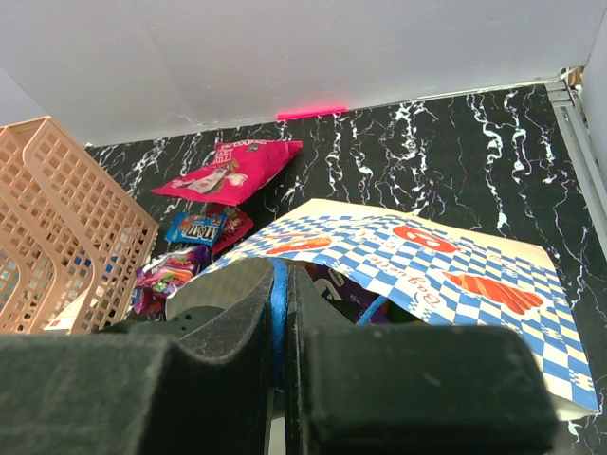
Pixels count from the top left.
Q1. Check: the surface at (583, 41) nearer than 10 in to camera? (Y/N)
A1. N

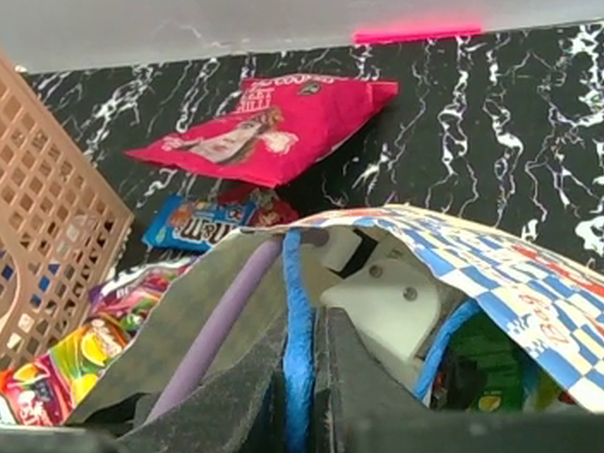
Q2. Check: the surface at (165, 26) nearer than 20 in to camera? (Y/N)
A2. N

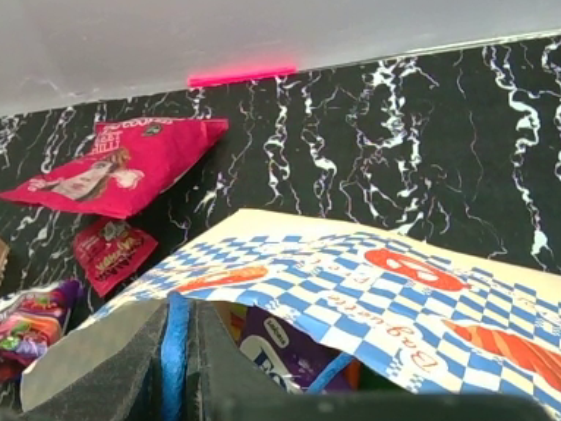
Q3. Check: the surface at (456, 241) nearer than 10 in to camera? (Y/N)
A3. N

